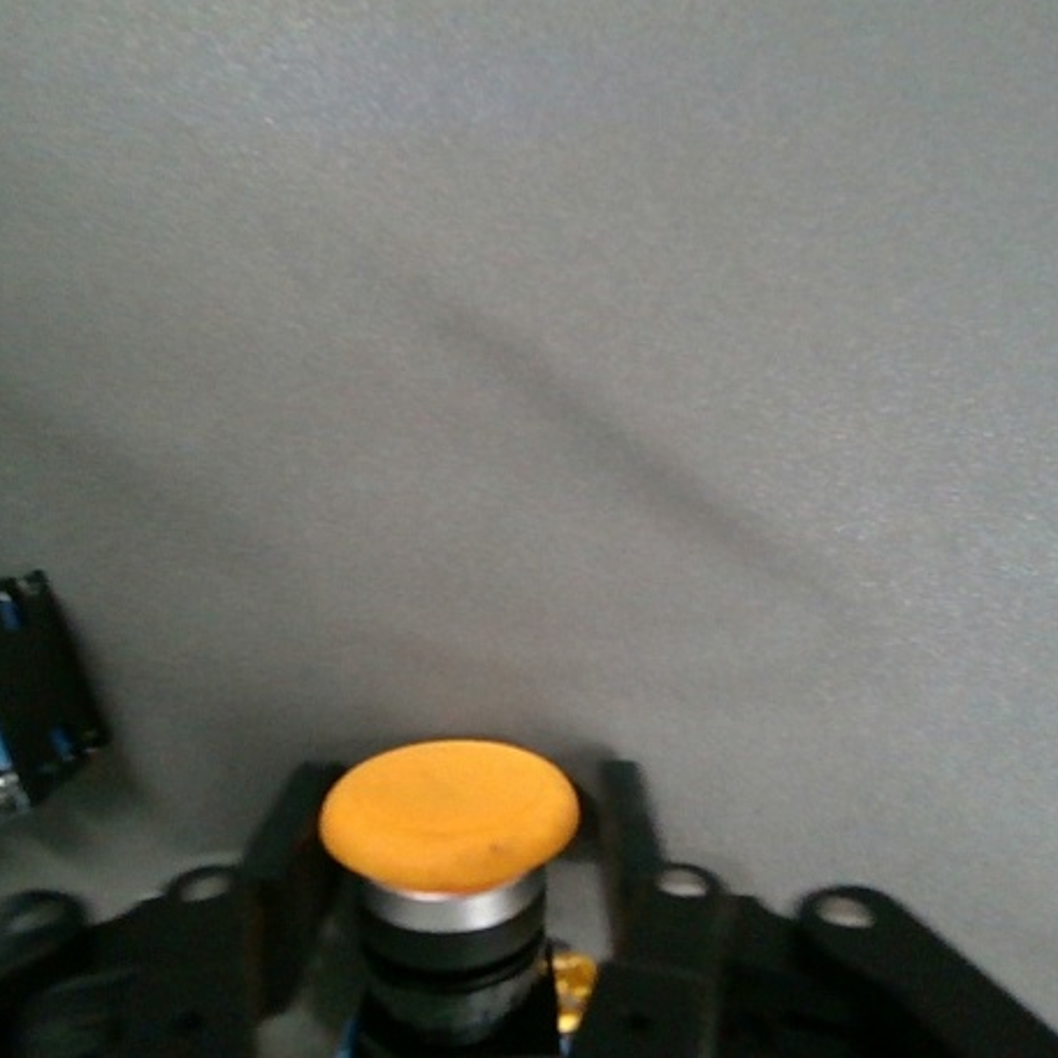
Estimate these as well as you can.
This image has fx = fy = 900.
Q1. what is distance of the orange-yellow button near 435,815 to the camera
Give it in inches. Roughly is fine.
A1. 5

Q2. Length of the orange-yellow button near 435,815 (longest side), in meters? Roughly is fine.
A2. 0.04

